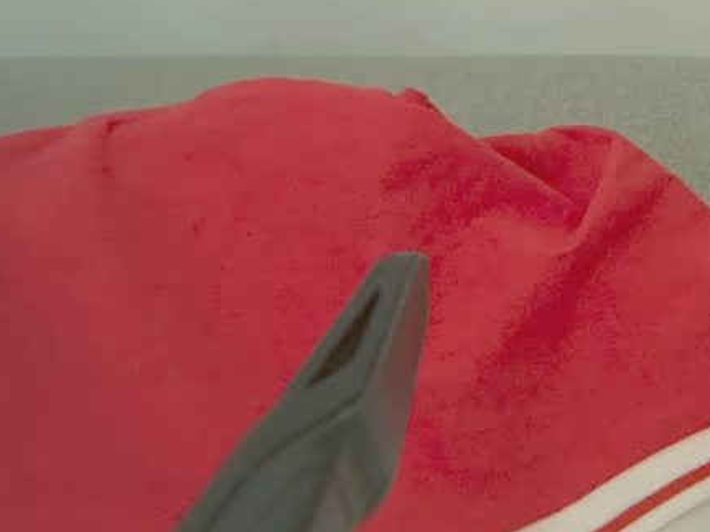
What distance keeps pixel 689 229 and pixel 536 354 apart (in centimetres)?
6.8

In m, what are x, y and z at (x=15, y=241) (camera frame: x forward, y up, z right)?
(0.272, 0.007, -0.093)

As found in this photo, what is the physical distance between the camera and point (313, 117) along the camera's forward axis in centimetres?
27.2

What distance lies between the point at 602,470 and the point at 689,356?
0.042 m

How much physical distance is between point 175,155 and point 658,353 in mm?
159

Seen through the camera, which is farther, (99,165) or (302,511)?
(99,165)

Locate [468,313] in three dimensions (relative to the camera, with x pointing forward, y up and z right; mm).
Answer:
(229, -13, 31)

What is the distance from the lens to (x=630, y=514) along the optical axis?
195 millimetres

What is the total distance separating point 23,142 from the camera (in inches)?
11.77

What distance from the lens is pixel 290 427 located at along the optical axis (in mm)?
88

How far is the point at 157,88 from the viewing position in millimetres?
461

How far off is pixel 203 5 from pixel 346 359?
2.057 ft

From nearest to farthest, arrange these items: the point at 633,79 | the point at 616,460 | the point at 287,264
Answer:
the point at 616,460, the point at 287,264, the point at 633,79

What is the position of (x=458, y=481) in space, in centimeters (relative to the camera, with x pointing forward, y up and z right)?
(21.0, -5.5, 2.6)

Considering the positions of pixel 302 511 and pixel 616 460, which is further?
pixel 616 460

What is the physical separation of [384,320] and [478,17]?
55.5 centimetres

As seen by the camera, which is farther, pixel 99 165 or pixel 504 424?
pixel 99 165

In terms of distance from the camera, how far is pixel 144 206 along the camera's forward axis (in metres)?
0.272

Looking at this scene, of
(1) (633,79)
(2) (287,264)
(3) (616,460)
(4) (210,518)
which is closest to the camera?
(4) (210,518)

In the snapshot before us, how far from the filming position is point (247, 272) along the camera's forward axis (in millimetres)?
257

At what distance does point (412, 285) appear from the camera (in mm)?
109

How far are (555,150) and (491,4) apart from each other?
1.211 feet

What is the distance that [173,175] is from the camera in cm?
27.4
